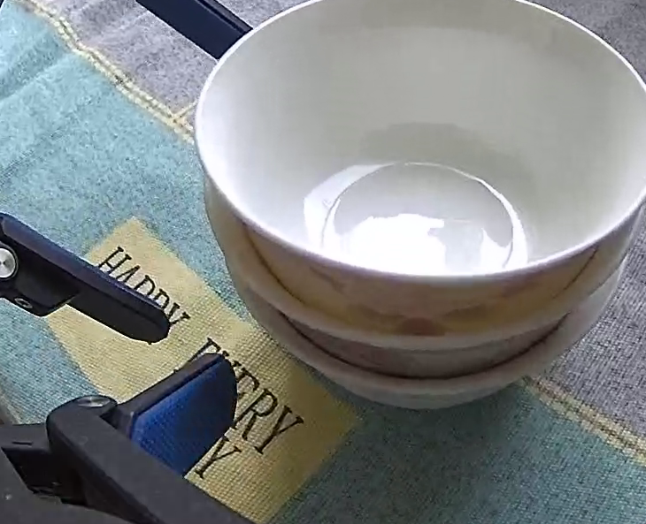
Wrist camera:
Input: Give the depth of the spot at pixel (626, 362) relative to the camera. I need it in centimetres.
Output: 19.9 centimetres
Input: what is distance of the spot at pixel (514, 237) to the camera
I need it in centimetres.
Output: 16.7 centimetres
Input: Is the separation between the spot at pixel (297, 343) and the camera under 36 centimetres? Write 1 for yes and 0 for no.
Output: 1
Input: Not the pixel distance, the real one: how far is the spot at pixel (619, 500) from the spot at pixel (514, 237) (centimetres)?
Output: 8.7 centimetres
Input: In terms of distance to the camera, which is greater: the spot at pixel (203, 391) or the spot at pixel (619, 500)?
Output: The spot at pixel (619, 500)
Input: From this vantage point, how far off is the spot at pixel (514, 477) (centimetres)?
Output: 18.3 centimetres
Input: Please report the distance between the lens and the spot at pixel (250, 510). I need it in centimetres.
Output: 18.6 centimetres
